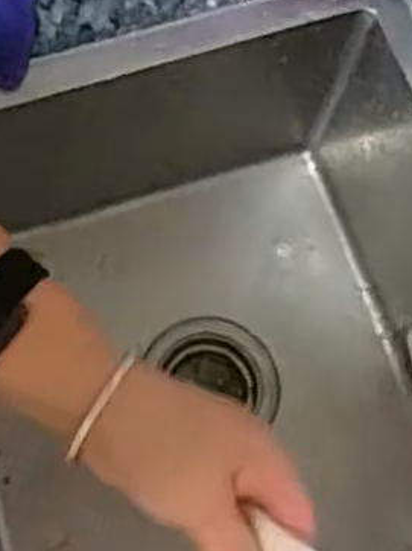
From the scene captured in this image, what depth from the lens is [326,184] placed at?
778 millimetres

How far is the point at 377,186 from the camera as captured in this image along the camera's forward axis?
0.750 metres

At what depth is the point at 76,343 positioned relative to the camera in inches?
15.88

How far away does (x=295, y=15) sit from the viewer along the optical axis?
617 mm

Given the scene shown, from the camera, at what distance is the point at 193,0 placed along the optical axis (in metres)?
0.611

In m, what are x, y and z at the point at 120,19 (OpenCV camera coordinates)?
(-0.057, -0.171, 0.606)

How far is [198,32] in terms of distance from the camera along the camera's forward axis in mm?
600

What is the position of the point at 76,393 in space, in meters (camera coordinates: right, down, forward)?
(-0.055, 0.049, 0.402)

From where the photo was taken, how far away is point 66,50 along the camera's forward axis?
1.952 ft

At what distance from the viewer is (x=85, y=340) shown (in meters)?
0.404

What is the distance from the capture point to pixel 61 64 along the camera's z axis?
59.3cm
